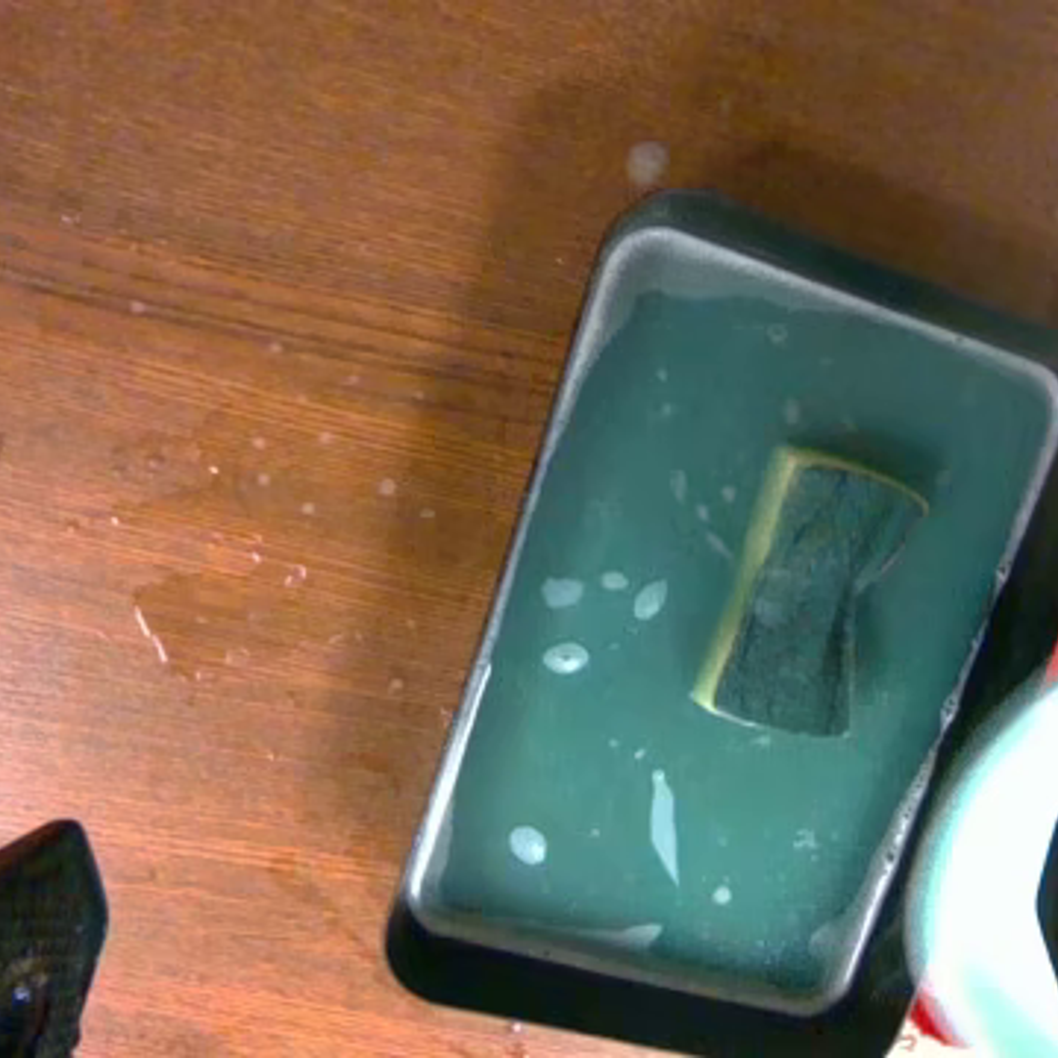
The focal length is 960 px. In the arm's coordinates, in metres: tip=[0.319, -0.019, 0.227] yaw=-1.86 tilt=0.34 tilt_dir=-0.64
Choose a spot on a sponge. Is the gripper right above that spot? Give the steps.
Sponge: at (833, 515)
Spot straight below the gripper: (496, 531)
Gap right in the picture: about 0.115 m
Gap up in the picture: about 0.007 m
Picture right, in the arm's axes = (cos(yaw), sin(yaw)) = (cos(-1.86), sin(-1.86)) = (-0.285, -0.958)
Picture up, in the arm's axes = (-sin(yaw), cos(yaw)) = (0.958, -0.285)
Move = gap right * picture right + gap up * picture up = 0.115 * (-0.285, -0.958) + 0.007 * (0.958, -0.285) = (-0.026, -0.112) m
Target = tip + move = (0.319, -0.019) + (-0.026, -0.112) = (0.293, -0.131) m
Length of the move = sqrt((-0.026)^2 + (-0.112)^2) = 0.115 m
Lined up (within 0.02 m)? 0.115 >= 0.02, so no
